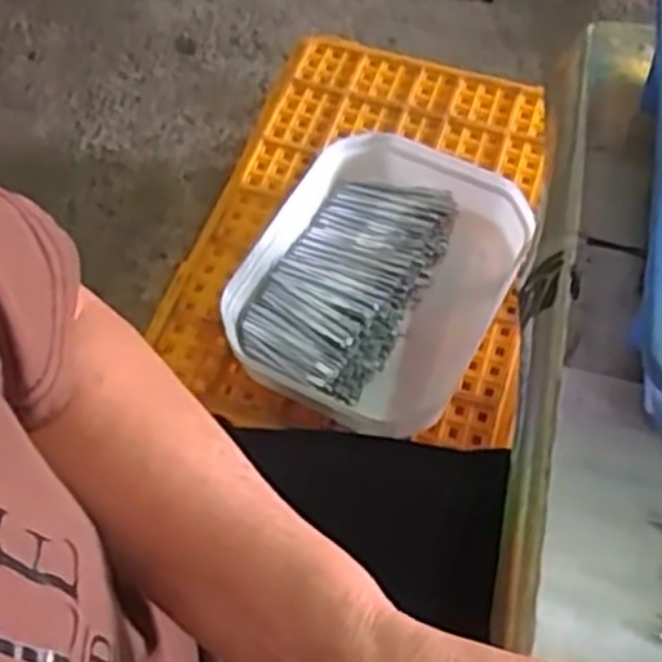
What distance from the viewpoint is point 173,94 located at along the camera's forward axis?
4.665ft

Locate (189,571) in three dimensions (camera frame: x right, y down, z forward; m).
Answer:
(-0.050, 0.085, 0.320)

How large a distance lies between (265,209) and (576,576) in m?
0.592

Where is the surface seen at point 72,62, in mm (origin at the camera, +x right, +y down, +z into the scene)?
(-435, -460, 1476)

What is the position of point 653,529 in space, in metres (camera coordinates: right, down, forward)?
(0.156, 0.095, 0.415)

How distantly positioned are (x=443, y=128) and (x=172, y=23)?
0.817 meters

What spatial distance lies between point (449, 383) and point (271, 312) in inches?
6.90

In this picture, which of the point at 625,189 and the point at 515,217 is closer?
the point at 625,189

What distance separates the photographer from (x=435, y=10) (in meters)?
1.500

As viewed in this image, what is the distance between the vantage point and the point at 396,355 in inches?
31.64

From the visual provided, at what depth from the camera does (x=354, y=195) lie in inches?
34.00

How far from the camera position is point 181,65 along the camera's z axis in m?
1.469

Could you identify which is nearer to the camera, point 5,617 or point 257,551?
point 5,617

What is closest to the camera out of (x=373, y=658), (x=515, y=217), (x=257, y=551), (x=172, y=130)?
(x=373, y=658)

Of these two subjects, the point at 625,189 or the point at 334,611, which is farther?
the point at 625,189

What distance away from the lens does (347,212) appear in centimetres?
85.5

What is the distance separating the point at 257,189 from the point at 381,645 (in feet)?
2.308

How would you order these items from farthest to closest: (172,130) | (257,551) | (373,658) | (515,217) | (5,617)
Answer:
(172,130)
(515,217)
(257,551)
(373,658)
(5,617)

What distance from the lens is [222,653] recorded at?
0.318 m

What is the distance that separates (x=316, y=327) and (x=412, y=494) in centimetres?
24.8

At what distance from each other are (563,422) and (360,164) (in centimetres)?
48.0

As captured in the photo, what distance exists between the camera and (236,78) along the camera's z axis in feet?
4.769

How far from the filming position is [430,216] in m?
0.840
